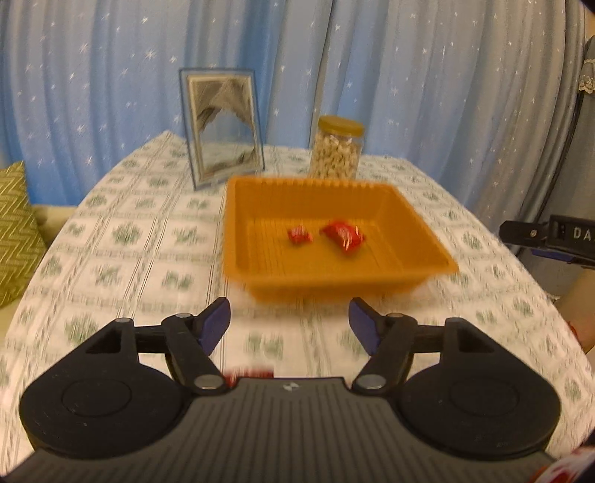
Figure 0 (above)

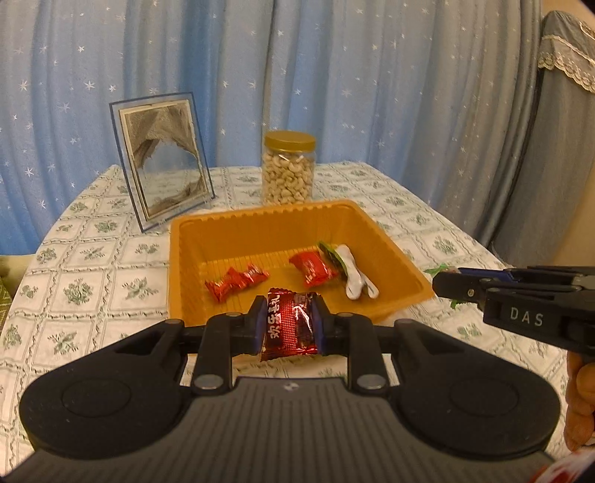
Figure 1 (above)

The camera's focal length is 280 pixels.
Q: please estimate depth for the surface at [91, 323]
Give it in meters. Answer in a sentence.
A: The estimated depth of the surface at [91, 323] from the camera is 0.264 m.
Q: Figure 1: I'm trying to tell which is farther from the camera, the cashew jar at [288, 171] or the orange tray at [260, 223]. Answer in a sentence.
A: As for the cashew jar at [288, 171] and the orange tray at [260, 223], the farther away is the cashew jar.
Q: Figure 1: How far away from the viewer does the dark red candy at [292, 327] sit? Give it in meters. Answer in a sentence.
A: Seen from the camera, the dark red candy at [292, 327] lies at a depth of 0.136 m.
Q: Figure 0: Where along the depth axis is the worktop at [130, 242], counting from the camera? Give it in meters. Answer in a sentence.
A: Relative to the camera, the worktop at [130, 242] sits at a depth of 0.351 m.
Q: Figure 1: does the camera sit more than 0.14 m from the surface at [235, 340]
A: No
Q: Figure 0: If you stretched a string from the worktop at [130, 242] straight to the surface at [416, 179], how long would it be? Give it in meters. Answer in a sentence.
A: distance from the worktop at [130, 242] to the surface at [416, 179] is roughly 0.675 m
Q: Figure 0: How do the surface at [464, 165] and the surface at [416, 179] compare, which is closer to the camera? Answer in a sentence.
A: For the surface at [464, 165] versus the surface at [416, 179], closer to the camera is the surface at [416, 179].
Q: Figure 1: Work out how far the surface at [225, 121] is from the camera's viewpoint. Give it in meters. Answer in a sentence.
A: Measured from the camera, the surface at [225, 121] is 0.664 m away.
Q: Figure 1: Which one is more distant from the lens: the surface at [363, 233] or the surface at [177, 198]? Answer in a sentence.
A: Comparing the surface at [363, 233] with the surface at [177, 198], the object at greater depth is the surface at [177, 198].
